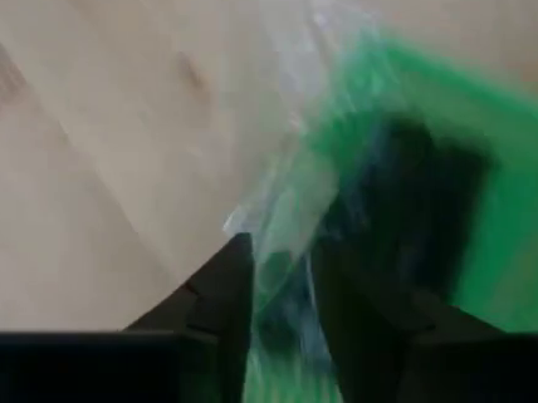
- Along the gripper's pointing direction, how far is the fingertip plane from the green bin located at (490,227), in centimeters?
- 6.5 cm
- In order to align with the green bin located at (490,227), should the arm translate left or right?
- right
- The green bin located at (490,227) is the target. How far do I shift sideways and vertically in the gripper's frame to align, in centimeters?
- right 10.0 cm / down 2.7 cm
